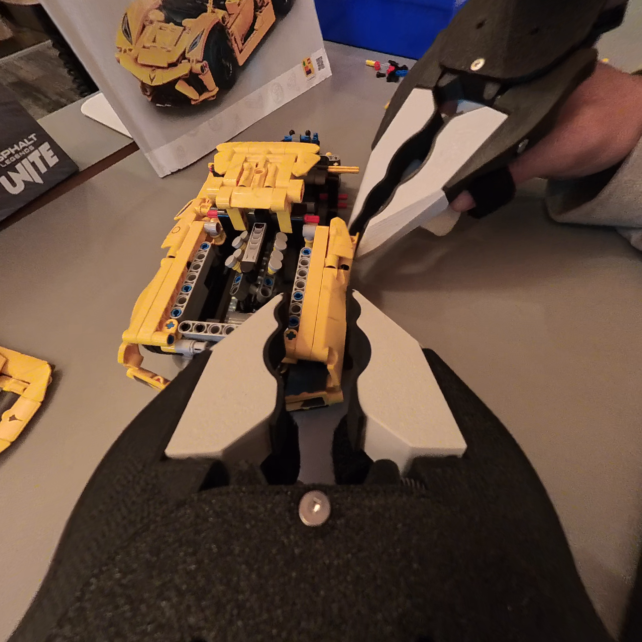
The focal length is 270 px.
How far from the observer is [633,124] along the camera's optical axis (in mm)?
149

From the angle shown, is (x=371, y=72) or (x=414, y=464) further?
(x=371, y=72)

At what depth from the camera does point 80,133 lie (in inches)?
12.97

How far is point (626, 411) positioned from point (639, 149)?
15.0cm

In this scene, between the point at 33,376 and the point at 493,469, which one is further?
the point at 33,376

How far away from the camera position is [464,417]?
7.1 cm

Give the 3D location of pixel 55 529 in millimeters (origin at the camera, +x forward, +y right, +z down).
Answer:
(144, -142, 111)

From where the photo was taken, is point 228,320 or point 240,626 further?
point 228,320

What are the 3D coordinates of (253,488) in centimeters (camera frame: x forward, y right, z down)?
(5.2, -1.3, 3.3)

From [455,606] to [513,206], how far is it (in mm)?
279

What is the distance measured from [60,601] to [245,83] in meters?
0.396

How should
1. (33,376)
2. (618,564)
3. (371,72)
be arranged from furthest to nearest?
1. (371,72)
2. (33,376)
3. (618,564)

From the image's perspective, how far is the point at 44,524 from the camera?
0.145m

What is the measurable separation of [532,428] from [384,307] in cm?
11.0

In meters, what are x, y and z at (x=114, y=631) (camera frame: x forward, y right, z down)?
(0.037, -0.028, 0.043)

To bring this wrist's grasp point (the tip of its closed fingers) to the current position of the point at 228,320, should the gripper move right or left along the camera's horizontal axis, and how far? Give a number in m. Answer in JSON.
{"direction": "left", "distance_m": 0.053}

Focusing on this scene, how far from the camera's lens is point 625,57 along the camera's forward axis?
33.6cm

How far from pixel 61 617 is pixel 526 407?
198 millimetres

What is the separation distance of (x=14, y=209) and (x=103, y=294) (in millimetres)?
156

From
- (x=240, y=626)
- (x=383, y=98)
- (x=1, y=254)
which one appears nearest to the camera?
(x=240, y=626)

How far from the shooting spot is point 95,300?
212mm

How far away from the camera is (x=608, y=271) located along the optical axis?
0.196m

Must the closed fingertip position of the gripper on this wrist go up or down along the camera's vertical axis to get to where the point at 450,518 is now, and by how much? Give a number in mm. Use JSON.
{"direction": "down", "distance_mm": 50}

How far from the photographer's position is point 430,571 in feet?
0.139

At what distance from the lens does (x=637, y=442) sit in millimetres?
146

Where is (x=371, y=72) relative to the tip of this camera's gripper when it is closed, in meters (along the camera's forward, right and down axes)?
(0.205, 0.067, -0.316)

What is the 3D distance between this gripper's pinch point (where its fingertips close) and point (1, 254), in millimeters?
303
